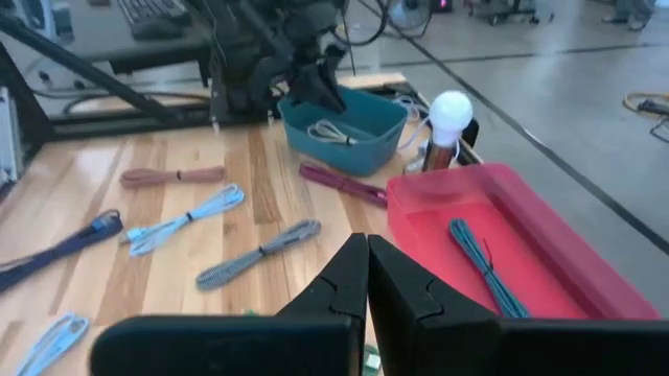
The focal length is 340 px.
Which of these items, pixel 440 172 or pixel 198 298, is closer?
pixel 198 298

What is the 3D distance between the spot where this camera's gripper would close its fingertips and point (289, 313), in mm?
54

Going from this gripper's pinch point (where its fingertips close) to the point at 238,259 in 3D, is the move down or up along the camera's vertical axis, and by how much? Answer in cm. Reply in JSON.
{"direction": "down", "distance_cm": 6.9}

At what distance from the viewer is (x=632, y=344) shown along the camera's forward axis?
0.118 feet

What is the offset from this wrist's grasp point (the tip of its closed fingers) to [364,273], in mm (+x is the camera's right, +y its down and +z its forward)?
(-4, 0, -33)

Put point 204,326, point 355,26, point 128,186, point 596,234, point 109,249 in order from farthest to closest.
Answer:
point 355,26 → point 596,234 → point 128,186 → point 109,249 → point 204,326

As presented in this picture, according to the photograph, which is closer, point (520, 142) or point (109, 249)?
point (109, 249)

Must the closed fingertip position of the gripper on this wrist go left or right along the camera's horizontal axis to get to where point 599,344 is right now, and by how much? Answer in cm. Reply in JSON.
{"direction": "right", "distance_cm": 1.8}

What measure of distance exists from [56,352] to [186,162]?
0.323 m

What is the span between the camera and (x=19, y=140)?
556 millimetres

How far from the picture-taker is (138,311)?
1.230 ft

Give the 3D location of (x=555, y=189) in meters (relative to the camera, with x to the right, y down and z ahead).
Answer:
(1.263, 0.001, 1.936)

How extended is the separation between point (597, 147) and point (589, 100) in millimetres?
761

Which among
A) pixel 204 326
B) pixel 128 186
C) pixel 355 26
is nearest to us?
pixel 204 326

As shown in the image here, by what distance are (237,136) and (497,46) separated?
3.959 meters

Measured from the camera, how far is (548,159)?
2.166 metres

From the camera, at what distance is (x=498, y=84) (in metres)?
3.023

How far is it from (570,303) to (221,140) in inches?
23.02

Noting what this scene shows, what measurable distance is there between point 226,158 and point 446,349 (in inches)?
23.09

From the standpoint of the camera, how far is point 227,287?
0.400 m

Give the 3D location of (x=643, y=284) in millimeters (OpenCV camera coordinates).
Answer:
(1336, 413, 1464)

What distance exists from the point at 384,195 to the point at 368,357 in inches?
9.35

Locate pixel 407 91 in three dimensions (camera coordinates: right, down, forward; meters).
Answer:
(0.161, -0.219, 0.760)

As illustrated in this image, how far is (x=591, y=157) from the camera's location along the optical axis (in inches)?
86.08

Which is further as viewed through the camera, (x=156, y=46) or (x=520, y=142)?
(x=520, y=142)

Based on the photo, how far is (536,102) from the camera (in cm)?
275.0

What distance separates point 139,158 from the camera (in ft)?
1.926
